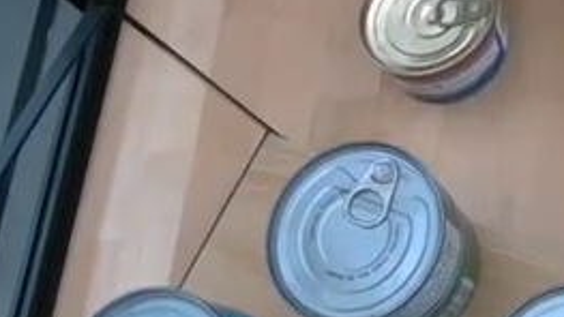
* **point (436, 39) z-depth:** 403mm
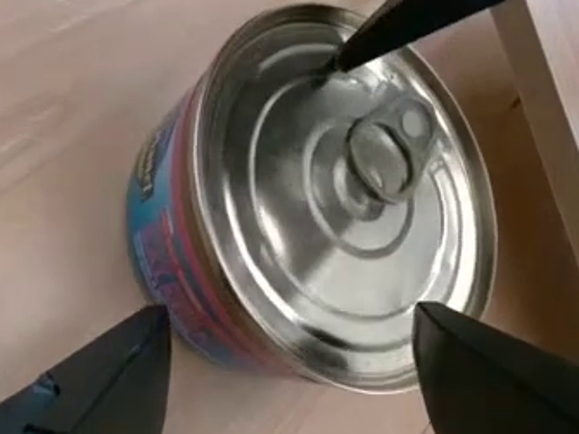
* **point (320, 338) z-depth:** 107mm
